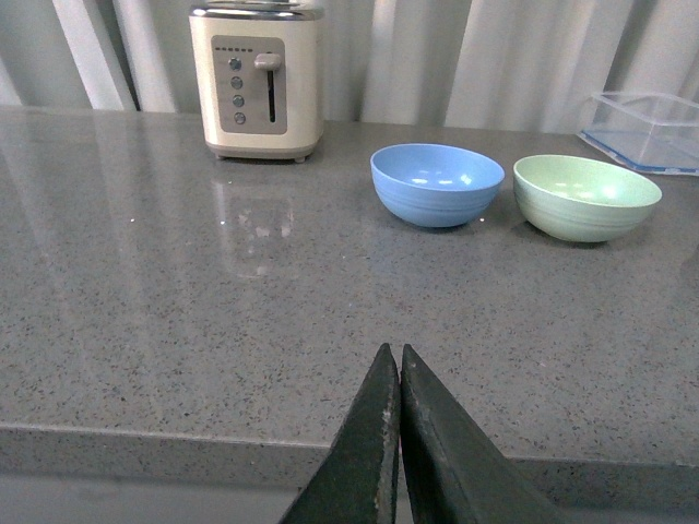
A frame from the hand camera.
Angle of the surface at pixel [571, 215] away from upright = 18 degrees
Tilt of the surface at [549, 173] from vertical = 29 degrees
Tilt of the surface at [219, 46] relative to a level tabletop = 89 degrees
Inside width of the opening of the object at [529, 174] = 0.125 m
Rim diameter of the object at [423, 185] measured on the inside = 0.127 m
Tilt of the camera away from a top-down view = 59 degrees
